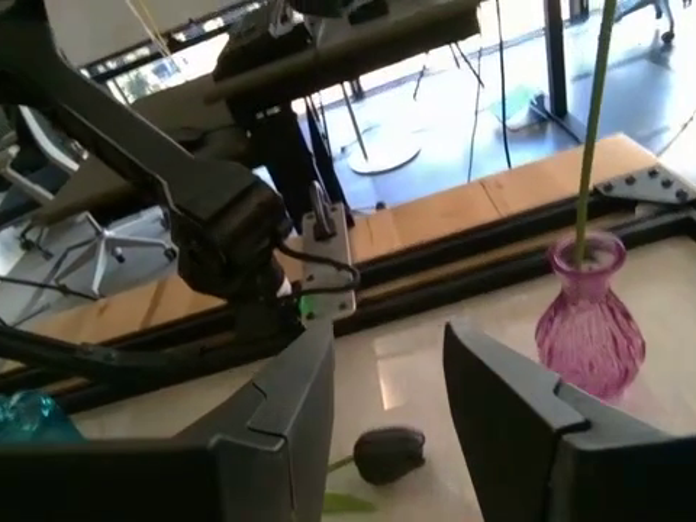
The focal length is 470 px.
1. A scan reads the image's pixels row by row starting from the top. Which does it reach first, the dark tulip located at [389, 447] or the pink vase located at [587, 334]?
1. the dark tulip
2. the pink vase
2.
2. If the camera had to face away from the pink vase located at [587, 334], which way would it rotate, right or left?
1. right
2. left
2.
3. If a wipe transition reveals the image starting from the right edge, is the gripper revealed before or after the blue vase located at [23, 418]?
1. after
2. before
2.
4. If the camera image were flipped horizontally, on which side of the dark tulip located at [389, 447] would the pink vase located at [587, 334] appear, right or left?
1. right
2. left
2.
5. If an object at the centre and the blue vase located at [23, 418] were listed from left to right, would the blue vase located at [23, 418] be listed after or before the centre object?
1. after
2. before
2.
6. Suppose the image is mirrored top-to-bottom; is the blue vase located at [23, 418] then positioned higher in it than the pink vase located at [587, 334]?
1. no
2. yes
2.
